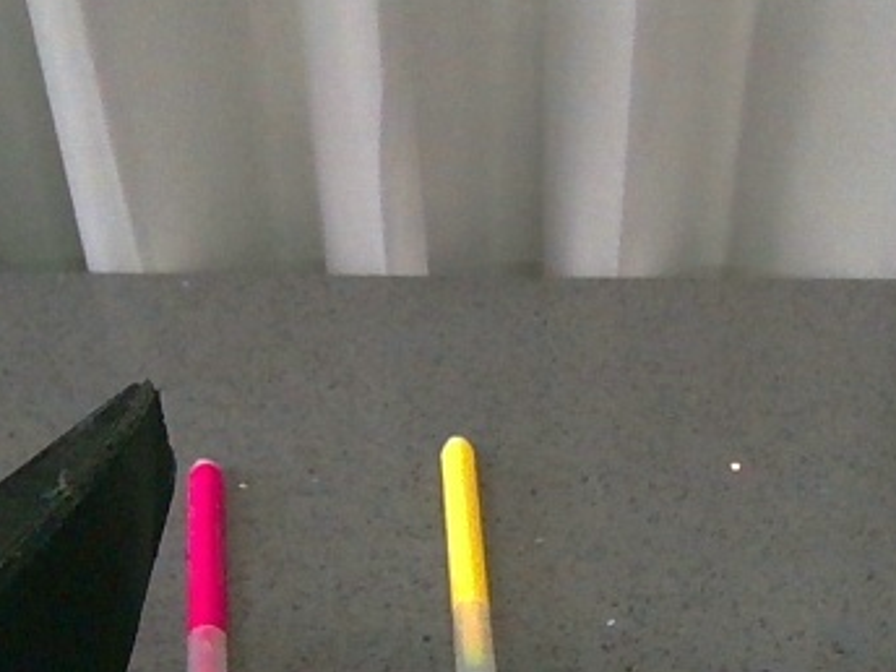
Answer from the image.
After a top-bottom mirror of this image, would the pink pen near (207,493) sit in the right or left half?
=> Left
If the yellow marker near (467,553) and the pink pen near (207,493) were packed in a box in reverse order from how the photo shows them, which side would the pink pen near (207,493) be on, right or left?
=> Right
